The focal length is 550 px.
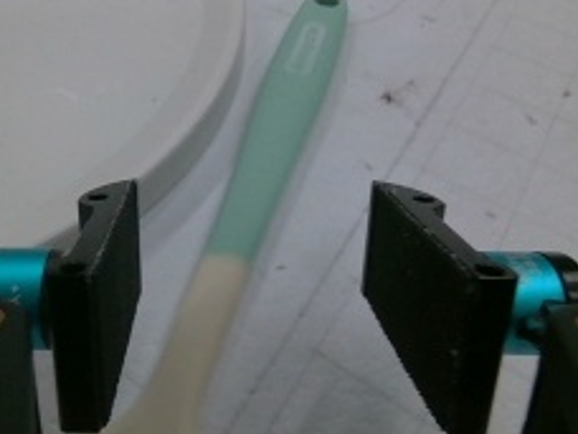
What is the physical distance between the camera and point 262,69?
0.165m

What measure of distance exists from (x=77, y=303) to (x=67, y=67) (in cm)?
9.6

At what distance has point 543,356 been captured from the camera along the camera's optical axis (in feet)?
0.237

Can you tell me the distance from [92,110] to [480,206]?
100 mm

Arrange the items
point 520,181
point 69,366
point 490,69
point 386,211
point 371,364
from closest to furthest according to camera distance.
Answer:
1. point 69,366
2. point 386,211
3. point 371,364
4. point 520,181
5. point 490,69

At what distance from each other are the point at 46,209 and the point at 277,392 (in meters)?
0.063

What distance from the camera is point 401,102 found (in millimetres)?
163

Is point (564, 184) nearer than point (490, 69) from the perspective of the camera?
Yes

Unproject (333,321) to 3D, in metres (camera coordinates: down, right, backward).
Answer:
(0.022, 0.009, -0.123)

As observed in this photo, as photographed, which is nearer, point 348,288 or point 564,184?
point 348,288

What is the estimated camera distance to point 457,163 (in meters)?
0.153

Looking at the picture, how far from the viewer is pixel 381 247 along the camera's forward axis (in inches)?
3.86

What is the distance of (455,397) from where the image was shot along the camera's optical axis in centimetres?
7.7

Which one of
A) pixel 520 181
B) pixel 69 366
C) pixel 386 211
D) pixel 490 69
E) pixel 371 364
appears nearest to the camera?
pixel 69 366

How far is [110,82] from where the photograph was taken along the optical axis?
0.139 meters

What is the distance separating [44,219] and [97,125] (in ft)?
0.097

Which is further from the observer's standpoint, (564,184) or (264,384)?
(564,184)

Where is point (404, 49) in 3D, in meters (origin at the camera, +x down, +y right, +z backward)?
(-0.052, 0.035, -0.177)

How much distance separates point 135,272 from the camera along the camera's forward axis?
0.094 meters

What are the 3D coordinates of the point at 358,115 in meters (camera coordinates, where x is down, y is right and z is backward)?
(-0.029, 0.019, -0.158)

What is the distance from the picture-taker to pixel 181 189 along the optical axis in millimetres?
137

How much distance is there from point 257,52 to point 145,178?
6.5 centimetres
